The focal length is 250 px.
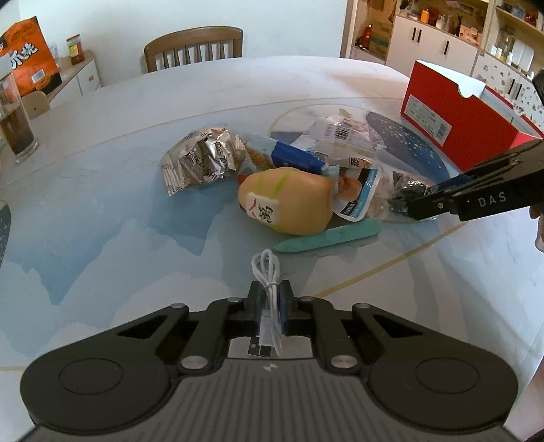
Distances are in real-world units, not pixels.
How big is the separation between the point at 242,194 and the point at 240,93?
28.2 cm

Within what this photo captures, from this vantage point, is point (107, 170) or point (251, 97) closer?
point (107, 170)

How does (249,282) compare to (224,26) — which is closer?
(249,282)

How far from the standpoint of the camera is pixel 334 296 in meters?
0.17

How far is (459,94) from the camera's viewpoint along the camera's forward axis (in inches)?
9.77

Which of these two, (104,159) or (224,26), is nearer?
(104,159)

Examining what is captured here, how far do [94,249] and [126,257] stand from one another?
0.127 ft

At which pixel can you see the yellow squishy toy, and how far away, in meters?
(289, 203), 0.172 meters

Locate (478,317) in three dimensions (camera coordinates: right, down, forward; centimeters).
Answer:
(18.4, 8.0, 15.8)

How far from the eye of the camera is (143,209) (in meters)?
0.22

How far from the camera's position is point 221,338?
7.3cm

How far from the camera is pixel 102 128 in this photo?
32.0cm

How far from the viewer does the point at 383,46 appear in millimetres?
2017

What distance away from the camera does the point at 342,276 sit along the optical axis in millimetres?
185

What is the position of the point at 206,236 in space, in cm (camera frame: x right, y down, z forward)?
(-5.2, 0.7, 20.3)

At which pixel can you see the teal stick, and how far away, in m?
[326,236], 0.195 m

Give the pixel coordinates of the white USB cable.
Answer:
[268,272]

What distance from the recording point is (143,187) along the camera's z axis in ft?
0.78

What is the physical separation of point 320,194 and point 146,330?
138 millimetres

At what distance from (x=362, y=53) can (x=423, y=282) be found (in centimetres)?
314.3
